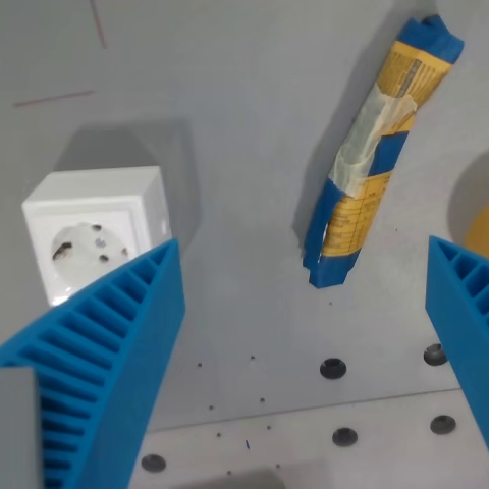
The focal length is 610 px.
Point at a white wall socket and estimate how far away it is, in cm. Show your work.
Pixel: (92, 219)
Opposite edges: (33, 244), (167, 208)
Apparent size = sqrt((167 - 33)^2 + (244 - 208)^2) = 139 px
Real size ≈ 7.4 cm
Distance from the camera = focal length * real size / apparent size = 610 * 7.4 / 139 = 32.5 cm
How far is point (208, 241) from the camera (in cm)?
37.9
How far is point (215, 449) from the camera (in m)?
0.452
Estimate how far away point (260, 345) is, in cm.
41.4
